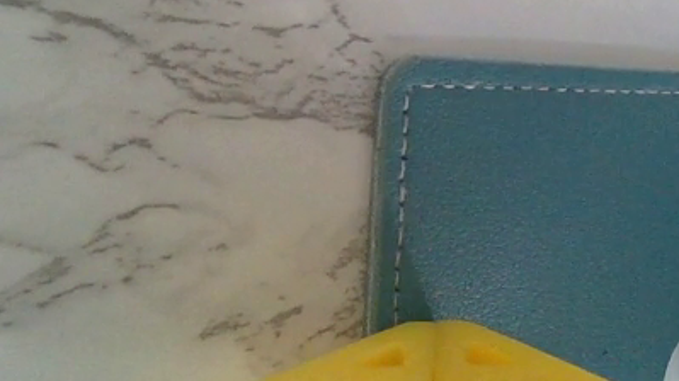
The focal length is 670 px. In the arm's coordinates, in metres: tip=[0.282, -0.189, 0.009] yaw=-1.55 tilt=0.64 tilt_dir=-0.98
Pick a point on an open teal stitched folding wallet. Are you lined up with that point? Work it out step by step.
Open teal stitched folding wallet: pixel (548, 204)
Where the gripper would land if lowered vertically: (433, 357)
Error right in the picture ≈ 0.018 m
Error up in the picture ≈ 0.021 m
Picture right, in the arm's axes = (cos(yaw), sin(yaw)) = (cos(-1.55), sin(-1.55)) = (0.021, -1.000)
Picture up, in the arm's axes = (-sin(yaw), cos(yaw)) = (1.000, 0.021)
Move = error right * picture right + error up * picture up = 0.018 * (0.021, -1.000) + 0.021 * (1.000, 0.021) = (0.021, -0.018) m
New position = tip + move = (0.282, -0.189) + (0.021, -0.018) = (0.303, -0.207) m
Length of the move = sqrt(0.021^2 + (-0.018)^2) = 0.028 m
Lined up (within 0.02 m)? 0.028 >= 0.02, so no
